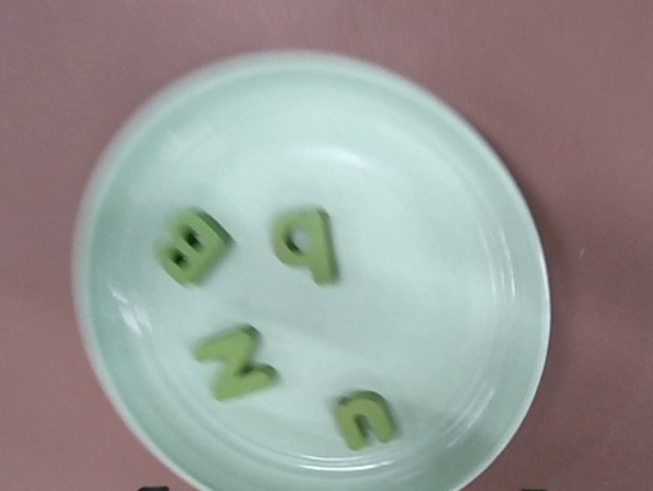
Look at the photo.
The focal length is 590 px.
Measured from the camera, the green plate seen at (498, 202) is 22 centimetres away.
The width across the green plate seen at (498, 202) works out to 20 centimetres.
